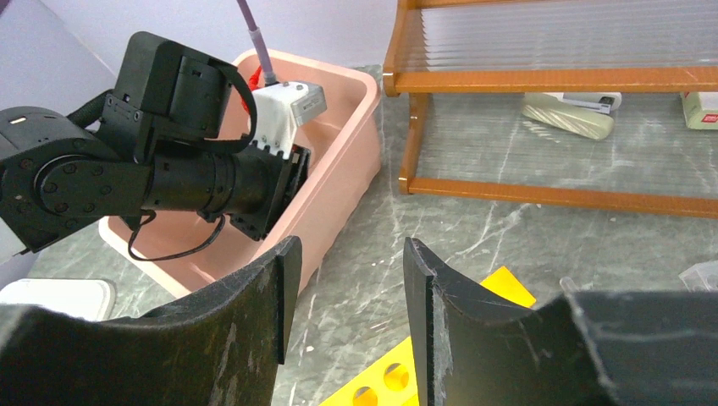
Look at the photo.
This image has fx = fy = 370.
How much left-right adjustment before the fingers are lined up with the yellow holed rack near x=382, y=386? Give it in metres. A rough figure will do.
Right by 0.02 m.
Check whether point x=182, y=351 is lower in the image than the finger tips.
Yes.
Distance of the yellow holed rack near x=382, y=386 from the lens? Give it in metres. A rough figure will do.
About 0.30 m.
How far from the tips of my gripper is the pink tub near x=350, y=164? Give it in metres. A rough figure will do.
About 0.26 m.
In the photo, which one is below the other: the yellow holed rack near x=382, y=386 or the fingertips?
The yellow holed rack near x=382, y=386.
